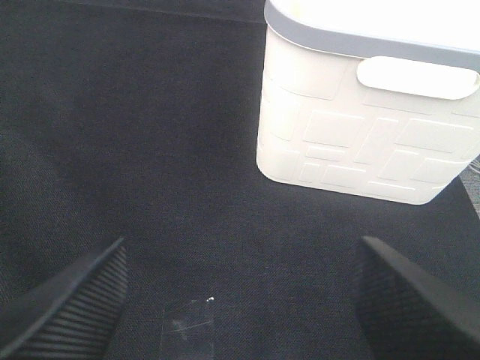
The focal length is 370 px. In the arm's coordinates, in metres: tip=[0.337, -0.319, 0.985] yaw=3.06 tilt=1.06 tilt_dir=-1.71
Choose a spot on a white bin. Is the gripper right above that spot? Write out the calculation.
White bin: pixel (367, 127)
Spot straight below the gripper: below the image
Offset right in the image ≈ 0.134 m
Offset up in the image ≈ 0.194 m
Image right, in the arm's axes = (cos(yaw), sin(yaw)) = (cos(3.06), sin(3.06)) = (-0.997, 0.082)
Image up, in the arm's axes = (-sin(yaw), cos(yaw)) = (-0.082, -0.997)
Move = offset right * image right + offset up * image up = 0.134 * (-0.997, 0.082) + 0.194 * (-0.082, -0.997) = (-0.150, -0.182) m
Goal = tip + move = (0.337, -0.319) + (-0.150, -0.182) = (0.187, -0.501) m
Length of the move = sqrt((-0.150)^2 + (-0.182)^2) = 0.236 m
Lined up (within 0.02 m)? 0.236 >= 0.02, so no
